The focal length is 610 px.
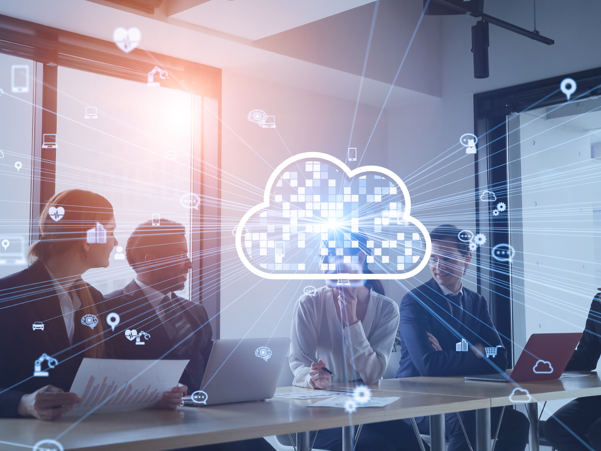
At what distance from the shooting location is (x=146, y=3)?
3448 mm

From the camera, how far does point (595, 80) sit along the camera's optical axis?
4290 millimetres

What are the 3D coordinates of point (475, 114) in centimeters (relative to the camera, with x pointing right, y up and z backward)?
(142, 90, -487)

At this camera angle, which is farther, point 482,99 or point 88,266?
point 482,99

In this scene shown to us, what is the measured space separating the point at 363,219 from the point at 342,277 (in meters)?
1.70

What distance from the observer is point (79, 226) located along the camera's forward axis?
2.20 m

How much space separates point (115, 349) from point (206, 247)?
64.4 inches

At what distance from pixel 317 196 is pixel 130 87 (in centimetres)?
155

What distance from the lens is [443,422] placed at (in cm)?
229

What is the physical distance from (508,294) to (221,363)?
3226mm

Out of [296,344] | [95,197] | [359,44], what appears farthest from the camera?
[359,44]

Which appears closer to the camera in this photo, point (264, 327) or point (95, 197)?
point (95, 197)

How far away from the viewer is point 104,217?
91.0 inches

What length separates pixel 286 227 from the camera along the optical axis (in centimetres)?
456

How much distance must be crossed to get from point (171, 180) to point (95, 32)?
101 centimetres

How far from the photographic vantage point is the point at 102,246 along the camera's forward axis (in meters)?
2.33

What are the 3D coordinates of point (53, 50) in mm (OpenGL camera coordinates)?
(-1427, 1013, -3618)

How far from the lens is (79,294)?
2373 mm

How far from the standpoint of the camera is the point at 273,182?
447 centimetres

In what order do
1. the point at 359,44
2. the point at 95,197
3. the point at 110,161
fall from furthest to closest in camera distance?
the point at 359,44, the point at 110,161, the point at 95,197

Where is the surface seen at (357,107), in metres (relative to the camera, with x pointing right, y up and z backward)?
(0.48, 0.99, -5.11)

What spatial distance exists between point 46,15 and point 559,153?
3.65 metres
